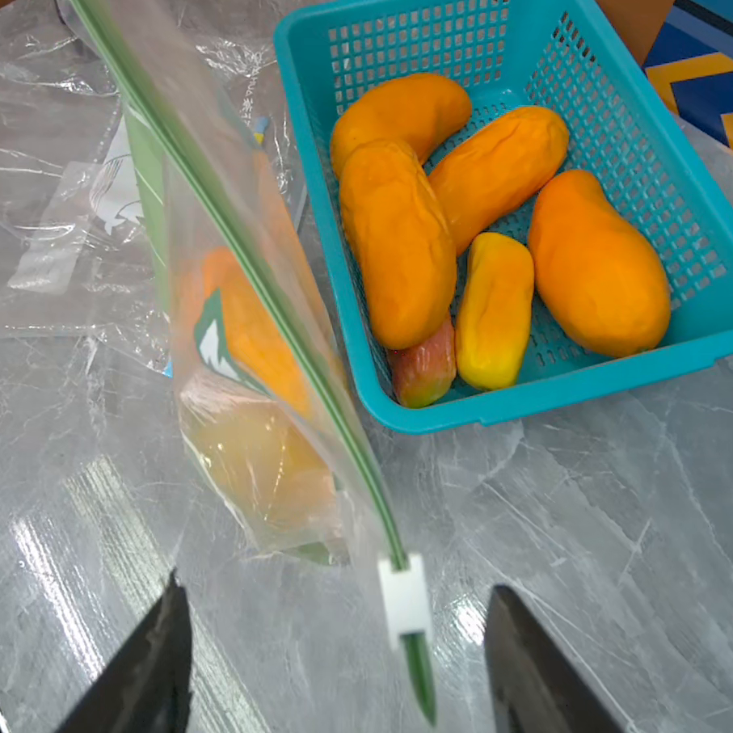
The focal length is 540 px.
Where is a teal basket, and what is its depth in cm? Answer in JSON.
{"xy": [509, 28], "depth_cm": 50.0}
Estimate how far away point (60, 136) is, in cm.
55.2
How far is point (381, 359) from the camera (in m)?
0.374
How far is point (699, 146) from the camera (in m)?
0.511
